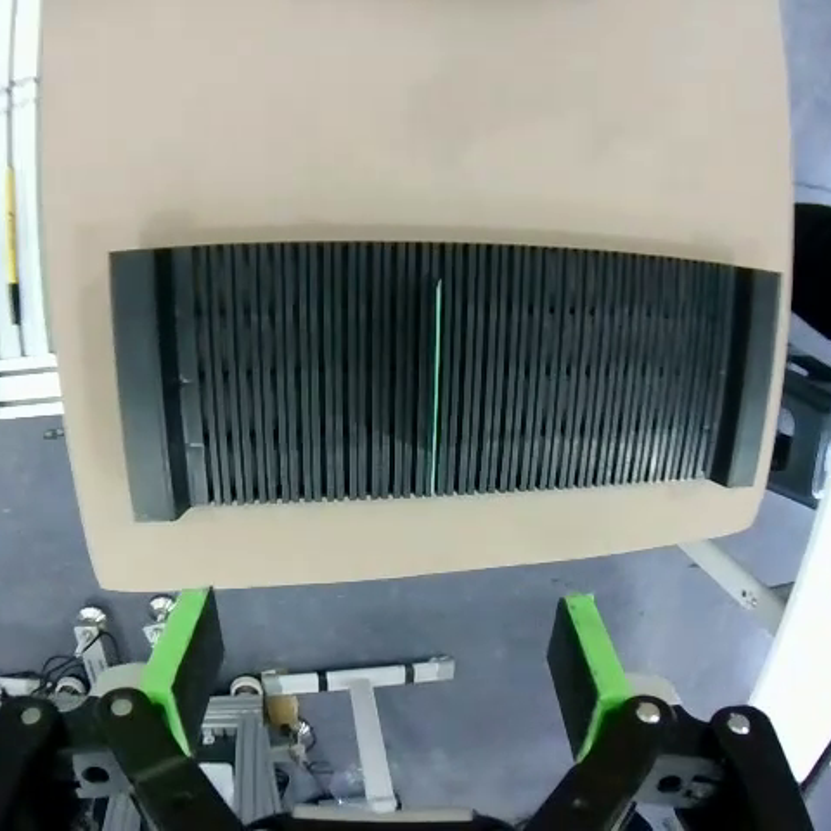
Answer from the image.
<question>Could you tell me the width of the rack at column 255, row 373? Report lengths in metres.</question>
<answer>Roughly 0.177 metres.</answer>
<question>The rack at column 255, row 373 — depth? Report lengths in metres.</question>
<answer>Around 0.402 metres.</answer>
